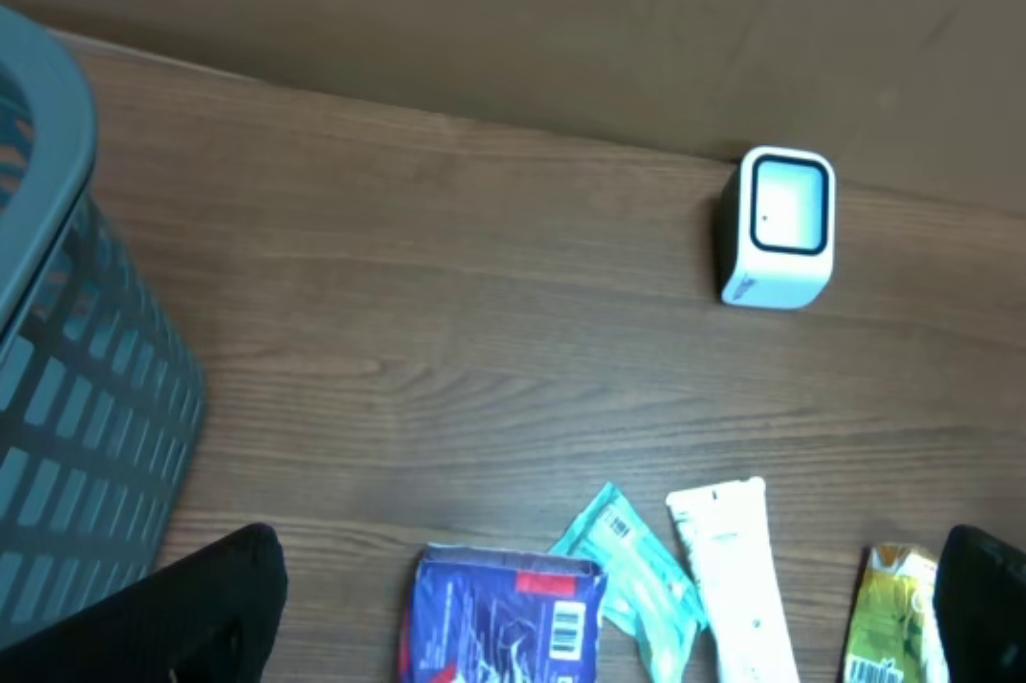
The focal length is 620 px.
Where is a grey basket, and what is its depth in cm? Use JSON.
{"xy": [92, 374], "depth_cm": 27.8}
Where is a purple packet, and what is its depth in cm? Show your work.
Pixel: (502, 624)
Edge pixels: (407, 612), (598, 628)
Size in pixels = sqrt((598 - 407)**2 + (628 - 612)**2) = 192 px
Real size ~ 11.7 cm
Distance = focal length * real size / size in pixels = 620 * 11.7 / 192 = 37.8 cm
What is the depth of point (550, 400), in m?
0.506
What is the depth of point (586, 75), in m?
0.557
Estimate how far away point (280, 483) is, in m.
0.442
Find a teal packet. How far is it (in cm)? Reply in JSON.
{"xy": [655, 607], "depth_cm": 43.3}
